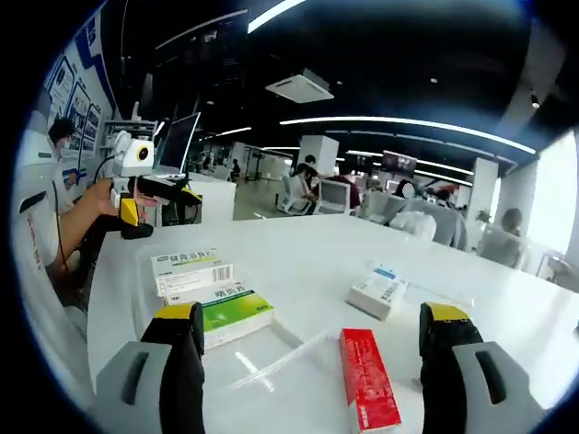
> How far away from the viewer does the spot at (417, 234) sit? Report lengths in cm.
93.0 centimeters.
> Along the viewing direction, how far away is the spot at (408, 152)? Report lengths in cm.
465.6 centimeters.
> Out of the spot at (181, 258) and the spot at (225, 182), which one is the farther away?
The spot at (225, 182).
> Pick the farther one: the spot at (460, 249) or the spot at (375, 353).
The spot at (460, 249).
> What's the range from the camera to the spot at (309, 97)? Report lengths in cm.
323.1 centimeters.
